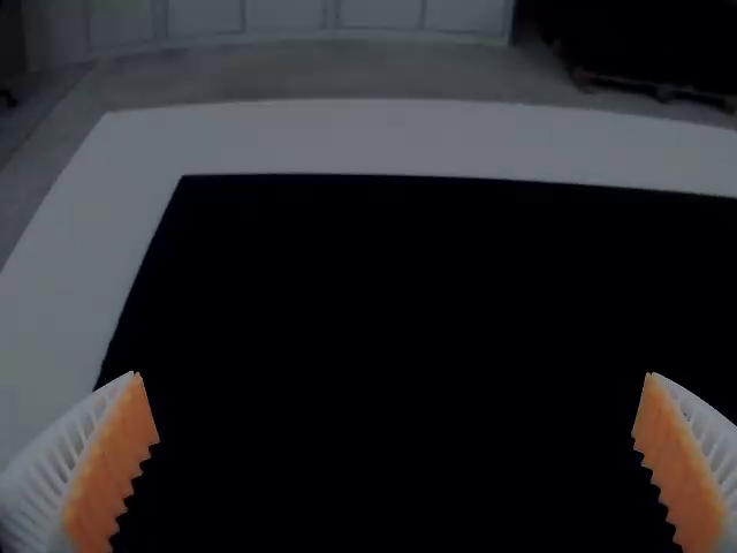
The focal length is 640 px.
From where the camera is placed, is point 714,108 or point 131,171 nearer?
point 131,171

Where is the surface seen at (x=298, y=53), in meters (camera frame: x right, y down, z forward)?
(-0.533, -1.211, 3.050)

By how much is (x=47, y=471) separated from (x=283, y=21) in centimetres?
329.8

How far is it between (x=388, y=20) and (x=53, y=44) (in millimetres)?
2000

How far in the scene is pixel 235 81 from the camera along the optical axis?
2.78m

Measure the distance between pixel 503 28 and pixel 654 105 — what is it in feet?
2.93

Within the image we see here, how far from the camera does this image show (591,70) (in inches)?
119.26

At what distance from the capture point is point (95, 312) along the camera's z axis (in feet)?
1.90

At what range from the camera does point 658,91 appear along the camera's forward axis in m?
3.00

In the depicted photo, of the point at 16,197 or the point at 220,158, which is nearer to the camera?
the point at 220,158

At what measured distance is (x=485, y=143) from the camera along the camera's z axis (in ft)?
2.88

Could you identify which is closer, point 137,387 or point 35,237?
point 137,387

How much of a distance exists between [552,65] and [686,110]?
0.77m

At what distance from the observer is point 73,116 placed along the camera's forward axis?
101.48 inches

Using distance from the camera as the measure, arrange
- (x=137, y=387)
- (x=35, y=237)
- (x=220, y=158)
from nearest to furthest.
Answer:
(x=137, y=387) < (x=35, y=237) < (x=220, y=158)

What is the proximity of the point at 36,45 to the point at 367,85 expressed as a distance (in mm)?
2133

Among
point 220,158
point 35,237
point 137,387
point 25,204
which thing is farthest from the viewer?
point 25,204

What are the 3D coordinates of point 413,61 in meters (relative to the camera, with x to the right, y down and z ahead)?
(0.060, -1.133, 3.010)

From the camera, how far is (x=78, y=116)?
2.57m

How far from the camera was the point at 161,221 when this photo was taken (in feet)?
2.25

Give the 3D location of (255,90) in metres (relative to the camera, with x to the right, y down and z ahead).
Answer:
(-0.668, -0.897, 2.701)

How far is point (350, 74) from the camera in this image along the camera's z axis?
285.5cm

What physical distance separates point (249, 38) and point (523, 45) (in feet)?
5.02
